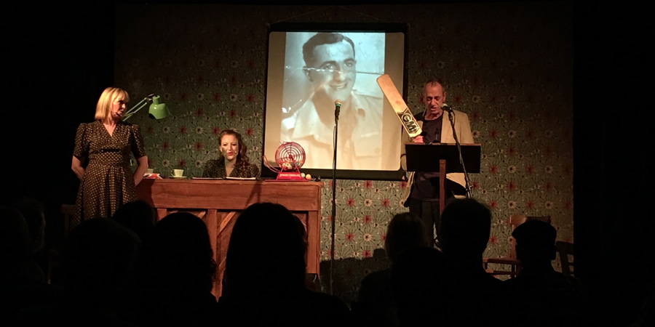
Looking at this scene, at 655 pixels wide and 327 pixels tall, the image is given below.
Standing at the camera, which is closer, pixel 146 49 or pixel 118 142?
pixel 118 142

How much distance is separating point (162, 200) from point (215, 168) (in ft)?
2.78

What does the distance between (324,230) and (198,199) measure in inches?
57.0

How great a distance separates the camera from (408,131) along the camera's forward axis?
4.18 meters

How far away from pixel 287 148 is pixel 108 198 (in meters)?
1.74

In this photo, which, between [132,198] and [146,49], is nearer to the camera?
[132,198]

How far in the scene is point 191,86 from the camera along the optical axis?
224 inches

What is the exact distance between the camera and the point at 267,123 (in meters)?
5.58

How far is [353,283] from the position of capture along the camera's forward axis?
5438mm

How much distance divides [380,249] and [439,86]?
173cm

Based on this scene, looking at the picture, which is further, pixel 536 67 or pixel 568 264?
pixel 536 67

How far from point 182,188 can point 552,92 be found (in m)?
3.22

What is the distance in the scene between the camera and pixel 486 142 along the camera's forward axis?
17.7ft

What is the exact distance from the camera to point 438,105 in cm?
434

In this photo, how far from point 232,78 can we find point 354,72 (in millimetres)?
1103

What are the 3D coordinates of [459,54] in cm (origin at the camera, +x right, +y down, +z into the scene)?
(115, -96, 545)

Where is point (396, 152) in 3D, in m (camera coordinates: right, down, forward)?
(0.60, -0.09, 5.46)

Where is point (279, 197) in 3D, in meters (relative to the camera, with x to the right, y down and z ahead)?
(-0.34, 0.24, 4.33)

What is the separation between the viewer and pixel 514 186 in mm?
5371

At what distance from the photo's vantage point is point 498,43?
542 centimetres

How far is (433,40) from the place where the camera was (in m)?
5.46
